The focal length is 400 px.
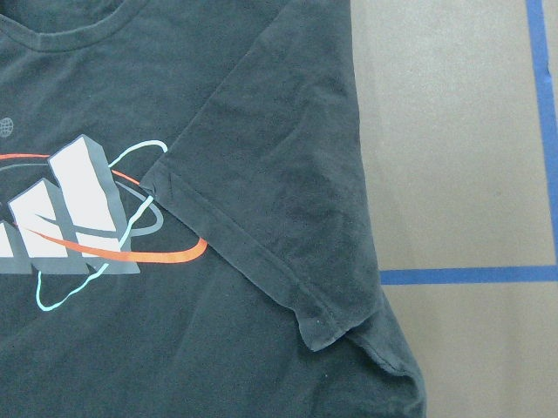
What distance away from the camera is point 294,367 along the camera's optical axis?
0.267 m

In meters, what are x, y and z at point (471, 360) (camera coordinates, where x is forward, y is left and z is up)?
(0.253, -0.120, -0.097)

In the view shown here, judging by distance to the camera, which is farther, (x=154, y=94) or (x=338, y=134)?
(x=154, y=94)

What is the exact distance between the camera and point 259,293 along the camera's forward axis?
281 millimetres

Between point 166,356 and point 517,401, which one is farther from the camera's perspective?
point 166,356

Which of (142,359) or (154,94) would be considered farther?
(154,94)

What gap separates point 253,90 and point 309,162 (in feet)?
0.245

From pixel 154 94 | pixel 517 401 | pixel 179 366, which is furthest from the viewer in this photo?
pixel 154 94

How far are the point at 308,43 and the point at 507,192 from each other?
0.564ft

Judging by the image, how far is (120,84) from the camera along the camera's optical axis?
1.086 feet

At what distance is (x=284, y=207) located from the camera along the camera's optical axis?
27.8 cm

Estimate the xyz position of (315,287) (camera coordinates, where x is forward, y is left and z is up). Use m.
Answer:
(0.257, -0.022, -0.051)

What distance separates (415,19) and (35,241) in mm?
344

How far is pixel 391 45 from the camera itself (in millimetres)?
291

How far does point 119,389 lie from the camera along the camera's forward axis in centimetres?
29.4

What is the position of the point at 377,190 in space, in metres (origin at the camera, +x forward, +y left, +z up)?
(0.280, -0.067, 0.012)

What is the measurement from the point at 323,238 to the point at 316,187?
3.4cm

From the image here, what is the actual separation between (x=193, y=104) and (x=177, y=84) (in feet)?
0.078

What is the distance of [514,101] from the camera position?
0.269 metres

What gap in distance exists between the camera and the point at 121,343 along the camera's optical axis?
11.82 inches

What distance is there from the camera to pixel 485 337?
25.4 centimetres

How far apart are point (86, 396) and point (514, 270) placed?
12.32 inches

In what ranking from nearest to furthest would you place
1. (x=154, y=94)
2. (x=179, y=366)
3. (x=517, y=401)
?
(x=517, y=401)
(x=179, y=366)
(x=154, y=94)
